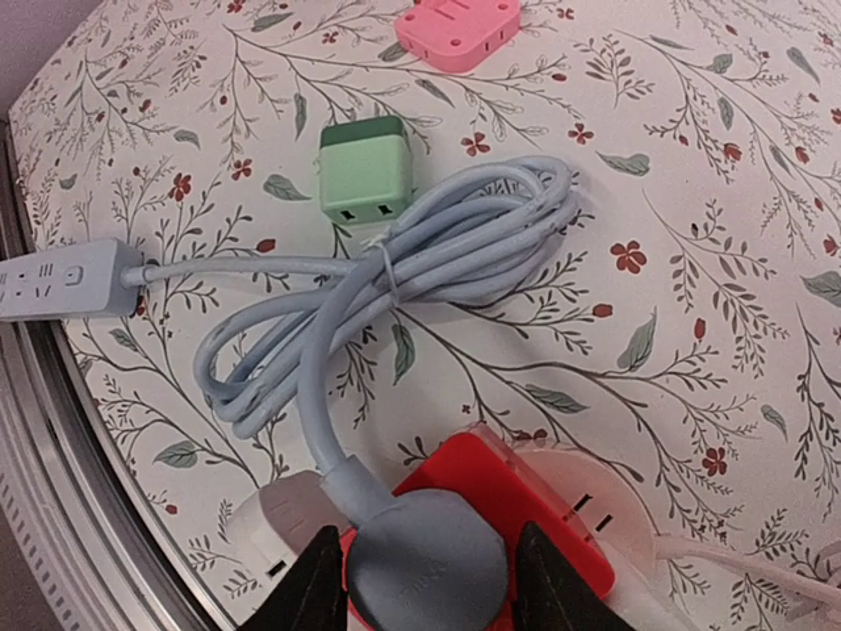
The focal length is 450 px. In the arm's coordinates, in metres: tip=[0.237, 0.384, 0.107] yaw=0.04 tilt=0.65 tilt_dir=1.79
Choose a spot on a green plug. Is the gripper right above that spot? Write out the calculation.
Green plug: pixel (363, 157)
Spot straight below the gripper: (427, 544)
Offset right in the picture ≈ -0.034 m
Offset up in the picture ≈ 0.141 m
Picture right, in the arm's axes = (cos(yaw), sin(yaw)) = (cos(0.04), sin(0.04)) = (0.999, 0.040)
Picture up, in the arm's axes = (-sin(yaw), cos(yaw)) = (-0.040, 0.999)
Move = offset right · picture right + offset up · picture up = -0.034 · (0.999, 0.040) + 0.141 · (-0.040, 0.999) = (-0.040, 0.139) m
New position = tip + move = (0.237, 0.384) + (-0.040, 0.139) = (0.197, 0.523) m
Length of the move = √((-0.040)² + 0.139²) = 0.145 m
Lined up (within 0.02 m)? 0.145 ≥ 0.02, so no
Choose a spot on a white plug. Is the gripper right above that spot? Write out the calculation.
White plug: pixel (68, 281)
Spot straight below the gripper: (427, 544)
Offset right in the picture ≈ -0.223 m
Offset up in the picture ≈ 0.099 m
Picture right, in the arm's axes = (cos(yaw), sin(yaw)) = (cos(0.04), sin(0.04)) = (0.999, 0.040)
Picture up, in the arm's axes = (-sin(yaw), cos(yaw)) = (-0.040, 0.999)
Move = offset right · picture right + offset up · picture up = -0.223 · (0.999, 0.040) + 0.099 · (-0.040, 0.999) = (-0.227, 0.090) m
New position = tip + move = (0.237, 0.384) + (-0.227, 0.090) = (0.010, 0.474) m
Length of the move = √((-0.227)² + 0.090²) = 0.244 m
Lined up (within 0.02 m)? 0.244 ≥ 0.02, so no
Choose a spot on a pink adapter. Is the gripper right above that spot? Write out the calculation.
Pink adapter: pixel (451, 33)
Spot straight below the gripper: (427, 544)
Offset right in the picture ≈ 0.009 m
Offset up in the picture ≈ 0.225 m
Picture right, in the arm's axes = (cos(yaw), sin(yaw)) = (cos(0.04), sin(0.04)) = (0.999, 0.040)
Picture up, in the arm's axes = (-sin(yaw), cos(yaw)) = (-0.040, 0.999)
Move = offset right · picture right + offset up · picture up = 0.009 · (0.999, 0.040) + 0.225 · (-0.040, 0.999) = (0.000, 0.225) m
New position = tip + move = (0.237, 0.384) + (0.000, 0.225) = (0.237, 0.609) m
Length of the move = √(0.000² + 0.225²) = 0.225 m
Lined up (within 0.02 m)? 0.225 ≥ 0.02, so no
